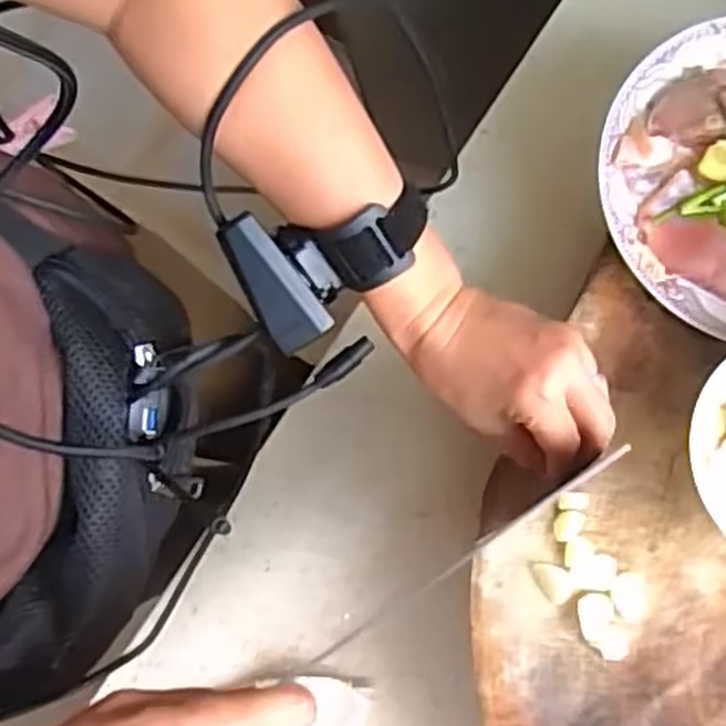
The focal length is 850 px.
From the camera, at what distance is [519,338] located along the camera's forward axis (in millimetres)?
401

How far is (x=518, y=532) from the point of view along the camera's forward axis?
1.543ft

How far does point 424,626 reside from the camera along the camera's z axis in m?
0.569

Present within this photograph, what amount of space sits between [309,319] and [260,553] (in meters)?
0.226

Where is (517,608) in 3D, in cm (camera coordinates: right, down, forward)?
(8.7, 13.4, 46.7)

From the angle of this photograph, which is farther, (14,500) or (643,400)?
(643,400)

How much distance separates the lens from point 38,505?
43.9cm

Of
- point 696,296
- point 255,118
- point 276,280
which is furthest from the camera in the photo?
point 696,296

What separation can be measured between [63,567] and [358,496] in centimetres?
18.6

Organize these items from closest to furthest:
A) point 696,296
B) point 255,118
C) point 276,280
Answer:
1. point 255,118
2. point 276,280
3. point 696,296

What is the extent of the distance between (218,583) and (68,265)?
0.239 metres

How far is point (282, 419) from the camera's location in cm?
58.1

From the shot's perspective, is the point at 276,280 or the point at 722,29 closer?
the point at 276,280

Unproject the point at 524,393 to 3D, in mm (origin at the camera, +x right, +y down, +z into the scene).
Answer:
(77, 14, 389)

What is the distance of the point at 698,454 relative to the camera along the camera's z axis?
1.415ft

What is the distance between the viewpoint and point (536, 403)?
389mm

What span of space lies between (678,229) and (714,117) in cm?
6.9

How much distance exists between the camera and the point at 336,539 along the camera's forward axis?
0.585 meters

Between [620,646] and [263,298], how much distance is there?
0.867ft

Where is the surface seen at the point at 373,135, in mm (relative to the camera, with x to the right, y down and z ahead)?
(7, -108, 399)

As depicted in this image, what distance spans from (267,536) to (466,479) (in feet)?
0.448

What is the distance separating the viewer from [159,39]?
361mm

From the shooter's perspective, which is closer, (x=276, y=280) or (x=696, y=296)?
(x=276, y=280)
